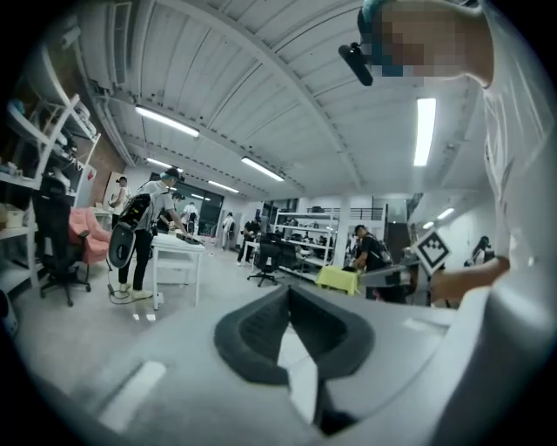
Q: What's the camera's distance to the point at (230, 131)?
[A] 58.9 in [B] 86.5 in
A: B
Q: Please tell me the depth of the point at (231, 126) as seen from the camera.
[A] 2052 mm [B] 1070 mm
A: A
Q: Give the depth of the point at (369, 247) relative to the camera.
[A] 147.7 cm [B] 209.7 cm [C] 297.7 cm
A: B
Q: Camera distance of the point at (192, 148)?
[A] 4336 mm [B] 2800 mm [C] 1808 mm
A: B
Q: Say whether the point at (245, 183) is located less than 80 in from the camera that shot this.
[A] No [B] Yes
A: A
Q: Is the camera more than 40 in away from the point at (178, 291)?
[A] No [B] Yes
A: B
